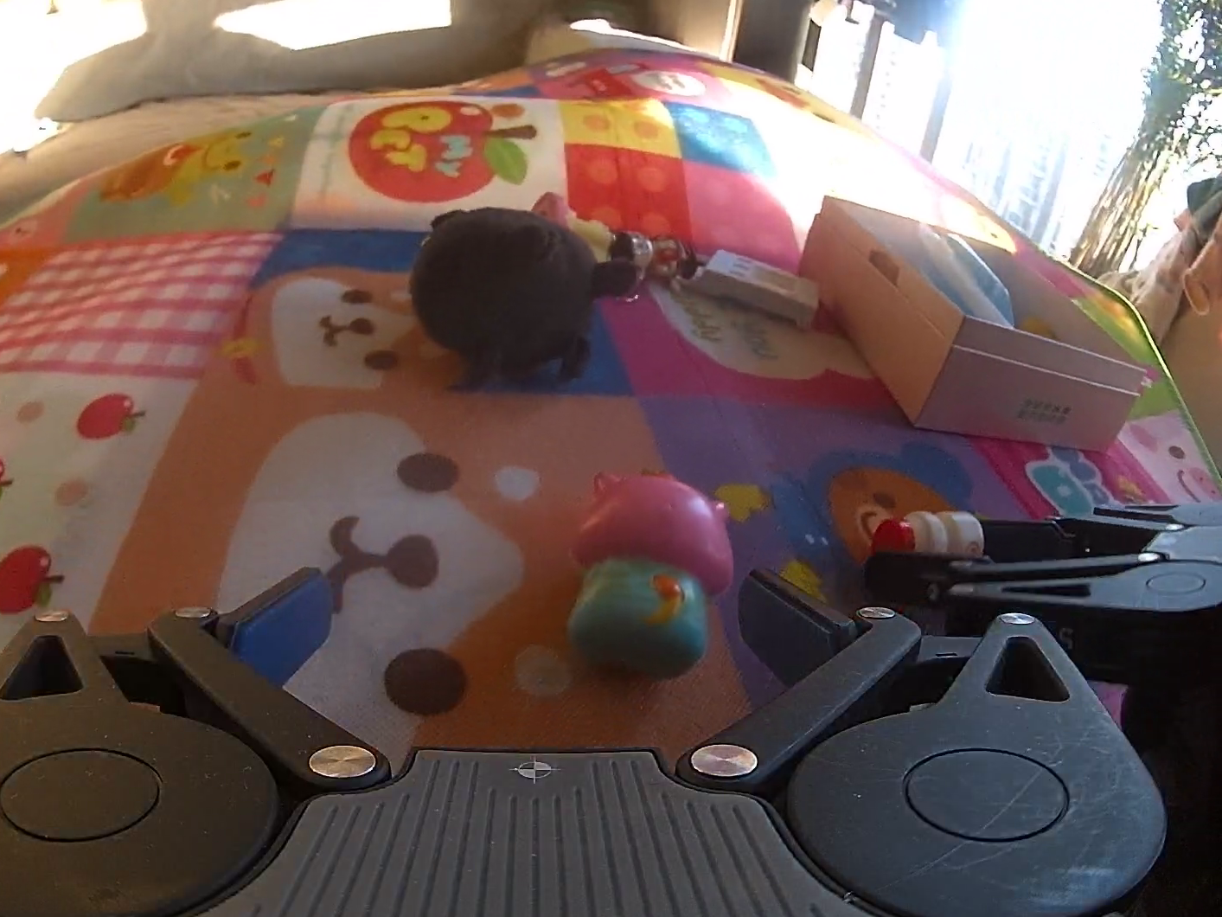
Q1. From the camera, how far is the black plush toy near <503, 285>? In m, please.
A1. 0.259

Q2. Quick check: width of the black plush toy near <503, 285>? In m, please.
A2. 0.086

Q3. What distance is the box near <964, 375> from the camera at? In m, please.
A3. 0.284

